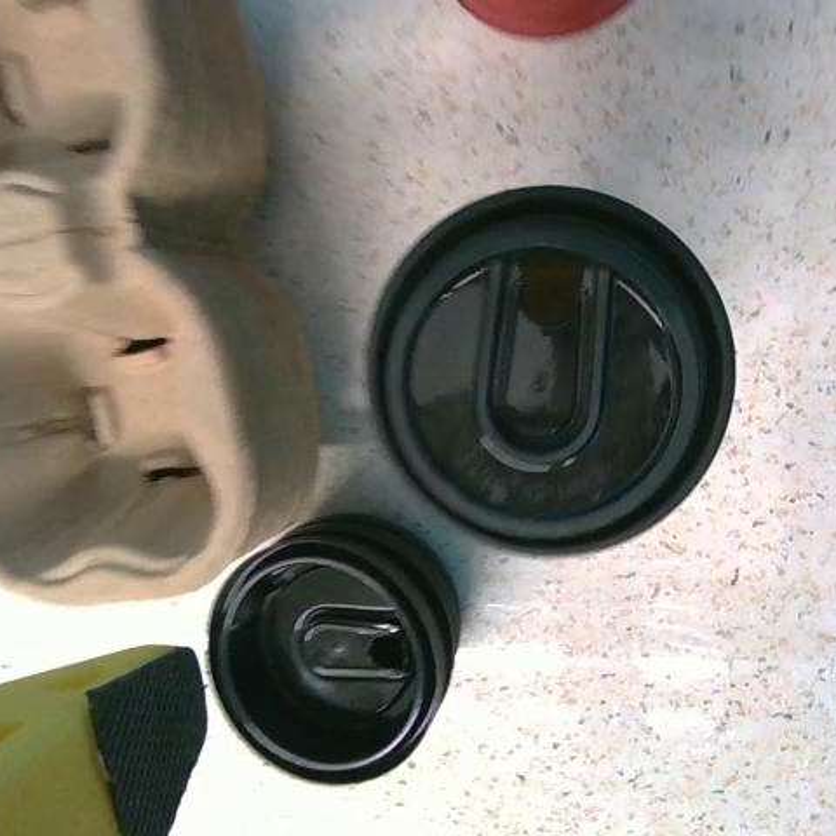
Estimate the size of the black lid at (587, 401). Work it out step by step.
Actual span ≈ 8.5 cm
Edge pixels: (424, 239), (683, 497)
Span in pixels = √((683 − 424)² + (497 − 239)²) = 366 px
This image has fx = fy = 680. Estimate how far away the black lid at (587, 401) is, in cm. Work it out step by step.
Depth = focal length × actual span ÷ span in pixels = 680 × 8.5 ÷ 366 = 15.8 cm
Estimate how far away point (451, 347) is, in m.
0.15
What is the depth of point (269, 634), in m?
0.26
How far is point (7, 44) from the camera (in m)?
0.22
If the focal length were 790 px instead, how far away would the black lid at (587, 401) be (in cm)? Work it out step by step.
Depth = focal length × actual span ÷ span in pixels = 790 × 8.5 ÷ 366 = 18.3 cm
